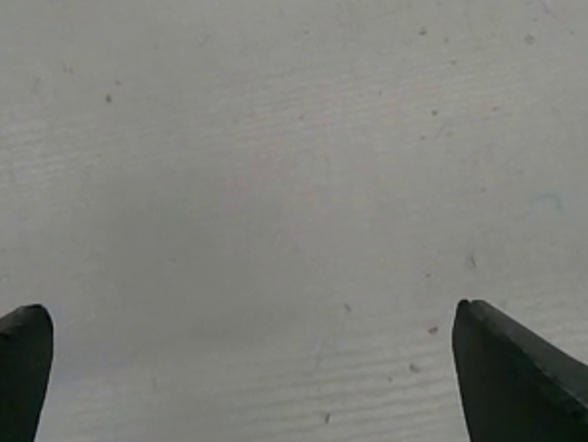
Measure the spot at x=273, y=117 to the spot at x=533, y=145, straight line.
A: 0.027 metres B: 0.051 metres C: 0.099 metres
C: 0.099 metres

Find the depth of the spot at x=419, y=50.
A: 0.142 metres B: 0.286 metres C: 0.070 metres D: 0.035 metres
B: 0.286 metres

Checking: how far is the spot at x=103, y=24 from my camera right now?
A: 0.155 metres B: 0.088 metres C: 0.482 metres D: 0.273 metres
D: 0.273 metres

